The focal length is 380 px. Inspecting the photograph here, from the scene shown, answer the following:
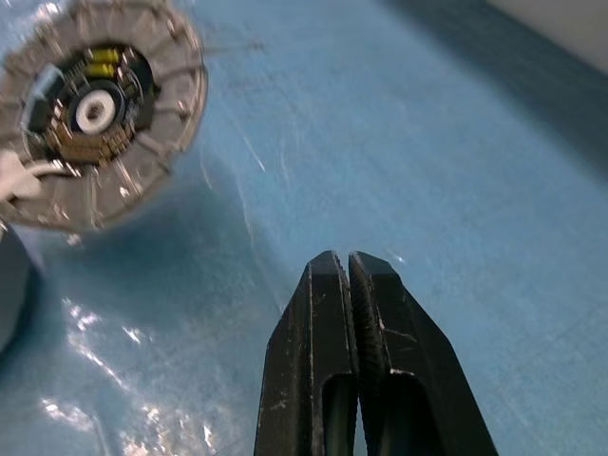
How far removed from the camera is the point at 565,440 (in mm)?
151

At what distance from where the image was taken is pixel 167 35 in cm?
14.3

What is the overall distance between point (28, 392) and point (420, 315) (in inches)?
5.57

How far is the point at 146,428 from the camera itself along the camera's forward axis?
5.09 inches

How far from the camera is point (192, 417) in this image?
0.437 feet

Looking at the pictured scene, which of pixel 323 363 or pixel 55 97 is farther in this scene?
pixel 55 97

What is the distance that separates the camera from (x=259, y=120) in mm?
240

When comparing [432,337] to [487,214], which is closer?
[432,337]

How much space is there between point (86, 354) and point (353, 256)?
0.114 m

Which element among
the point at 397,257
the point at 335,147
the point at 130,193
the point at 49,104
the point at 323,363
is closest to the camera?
the point at 323,363

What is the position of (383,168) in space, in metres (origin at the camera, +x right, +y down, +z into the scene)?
(0.051, -0.038, 0.231)

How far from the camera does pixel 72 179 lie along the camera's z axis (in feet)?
0.449

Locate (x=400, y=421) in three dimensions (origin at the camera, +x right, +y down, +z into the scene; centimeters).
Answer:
(1.7, 3.2, 6.3)

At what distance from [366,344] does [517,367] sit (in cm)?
13.5

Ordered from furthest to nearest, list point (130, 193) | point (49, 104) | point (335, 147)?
point (335, 147) > point (49, 104) > point (130, 193)

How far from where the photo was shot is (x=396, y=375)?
0.060 meters

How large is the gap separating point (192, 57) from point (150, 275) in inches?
3.61

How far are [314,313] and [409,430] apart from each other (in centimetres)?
2.5

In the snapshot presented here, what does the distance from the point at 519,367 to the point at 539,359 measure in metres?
0.012

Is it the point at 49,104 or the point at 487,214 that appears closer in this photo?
the point at 49,104

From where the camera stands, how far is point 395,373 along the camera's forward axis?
6.0 cm

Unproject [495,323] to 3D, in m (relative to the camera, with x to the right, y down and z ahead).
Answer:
(0.094, 0.045, 0.178)

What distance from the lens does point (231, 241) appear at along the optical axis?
180 mm
